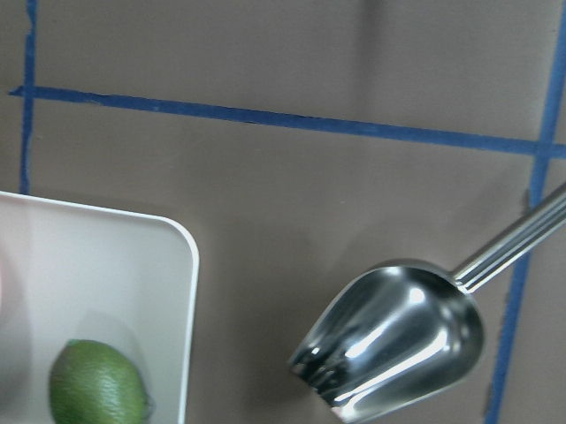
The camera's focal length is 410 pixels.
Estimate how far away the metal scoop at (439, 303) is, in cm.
28.0
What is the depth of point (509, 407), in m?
0.31
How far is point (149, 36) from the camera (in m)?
0.32
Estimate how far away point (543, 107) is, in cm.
28.3
